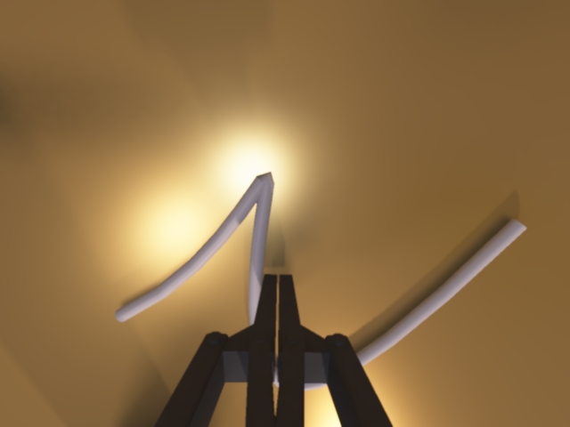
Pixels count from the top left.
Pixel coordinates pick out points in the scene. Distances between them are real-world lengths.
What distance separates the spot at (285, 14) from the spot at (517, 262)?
As the crow flies, the spot at (285, 14) to the spot at (517, 262) is 159 millimeters.

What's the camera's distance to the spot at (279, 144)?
The camera depth at the spot at (279, 144) is 134 millimeters.

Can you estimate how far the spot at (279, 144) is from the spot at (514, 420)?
The distance from the spot at (514, 420) to the spot at (279, 144) is 224 millimeters.

